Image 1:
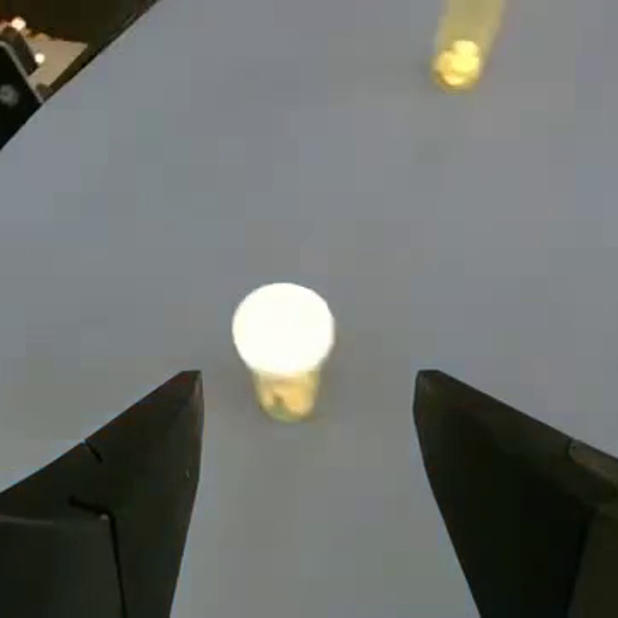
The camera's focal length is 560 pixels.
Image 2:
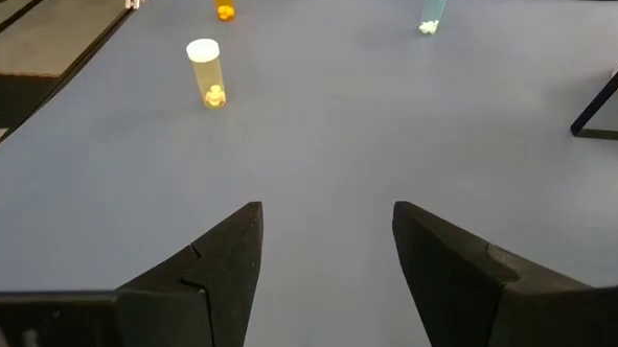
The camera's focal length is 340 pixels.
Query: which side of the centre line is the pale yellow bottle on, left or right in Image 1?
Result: right
